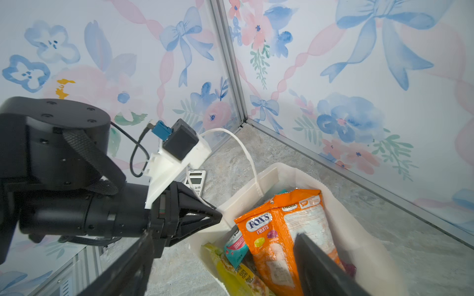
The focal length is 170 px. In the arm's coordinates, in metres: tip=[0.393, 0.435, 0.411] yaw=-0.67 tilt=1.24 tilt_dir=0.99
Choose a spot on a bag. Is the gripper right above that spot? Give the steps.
Bag: pixel (361, 250)
Spot straight below the gripper: (257, 283)
Error right in the image ≈ 0.133 m
Error up in the image ≈ 0.026 m
Image right, in the arm's axes = (cos(yaw), sin(yaw)) = (cos(-0.67), sin(-0.67)) = (0.784, -0.621)
Image up, in the arm's axes = (-sin(yaw), cos(yaw)) = (0.621, 0.784)
Move = error right × image right + error up × image up = 0.133 × (0.784, -0.621) + 0.026 × (0.621, 0.784) = (0.120, -0.062) m
Target = tip + move = (0.393, 0.435) + (0.120, -0.062) = (0.513, 0.373) m
Length of the move = √(0.120² + (-0.062)²) = 0.135 m
Lined up (within 0.02 m)? 0.135 ≥ 0.02, so no
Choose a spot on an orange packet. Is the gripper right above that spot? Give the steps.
Orange packet: pixel (292, 214)
Spot straight below the gripper: (257, 283)
Error right in the image ≈ 0.063 m
Error up in the image ≈ 0.072 m
Image right, in the arm's axes = (cos(yaw), sin(yaw)) = (cos(-0.67), sin(-0.67)) = (0.784, -0.621)
Image up, in the arm's axes = (-sin(yaw), cos(yaw)) = (0.621, 0.784)
Move = error right × image right + error up × image up = 0.063 × (0.784, -0.621) + 0.072 × (0.621, 0.784) = (0.094, 0.017) m
Target = tip + move = (0.393, 0.435) + (0.094, 0.017) = (0.487, 0.452) m
Length of the move = √(0.094² + 0.017²) = 0.096 m
Lined up (within 0.02 m)? 0.096 ≥ 0.02, so no
